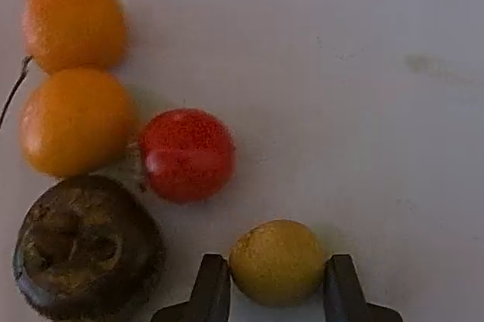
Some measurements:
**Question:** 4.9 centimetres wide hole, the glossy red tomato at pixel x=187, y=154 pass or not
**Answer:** yes

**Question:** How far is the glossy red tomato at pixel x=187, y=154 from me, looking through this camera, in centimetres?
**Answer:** 13.0 centimetres or so.

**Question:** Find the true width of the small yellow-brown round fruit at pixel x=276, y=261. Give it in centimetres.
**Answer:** Around 2.5 centimetres across.

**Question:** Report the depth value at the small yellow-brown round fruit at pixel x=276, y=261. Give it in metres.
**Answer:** The depth is 0.117 metres.

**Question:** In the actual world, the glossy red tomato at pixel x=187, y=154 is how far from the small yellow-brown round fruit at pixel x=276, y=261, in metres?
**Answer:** Just about 0.039 metres.

